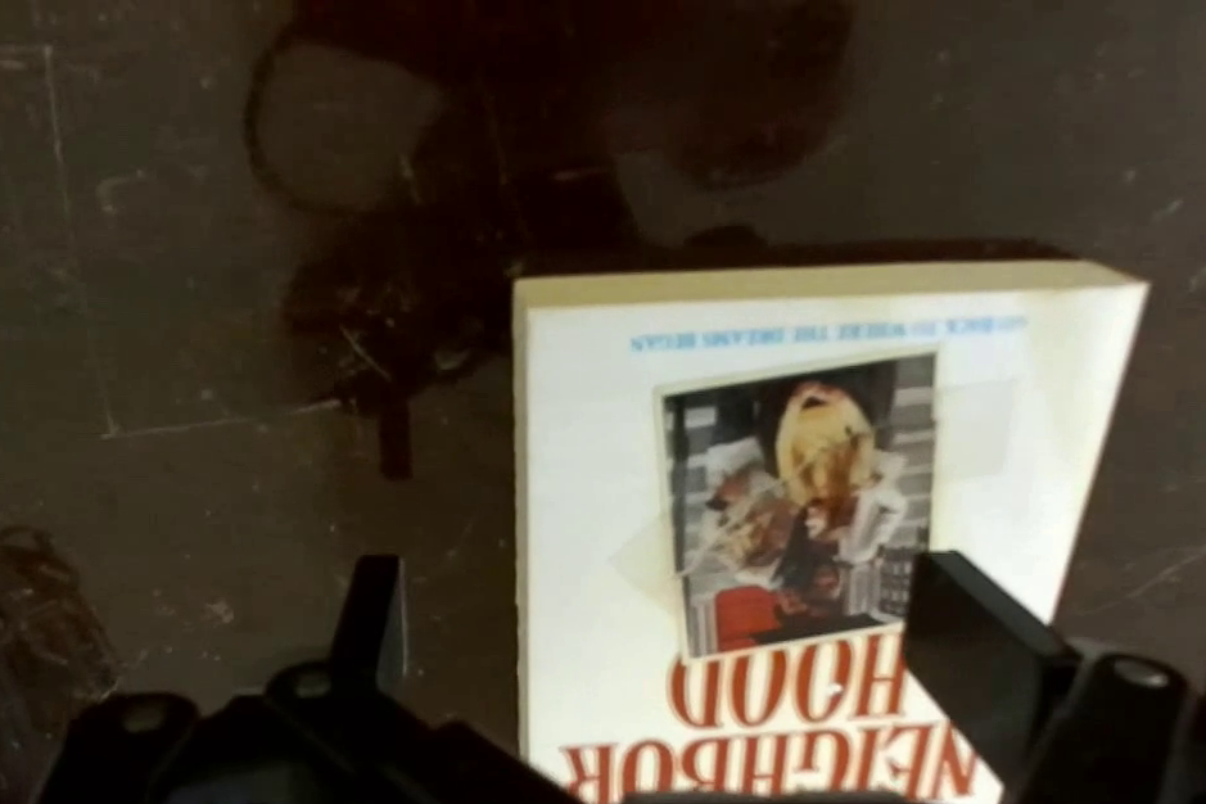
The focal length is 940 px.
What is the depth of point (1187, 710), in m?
0.109
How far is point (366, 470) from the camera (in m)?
0.185
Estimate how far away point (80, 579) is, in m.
0.193
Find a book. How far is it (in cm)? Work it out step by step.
Location: (794, 425)
Opposite edges: (520, 545), (1076, 537)
Size in the image = √((1076 - 520)² + (545 - 537)²) = 556 px
Actual size ≈ 10.5 cm
Distance from the camera = focal length × actual size / size in the image = 940 × 10.5 / 556 = 17.8 cm
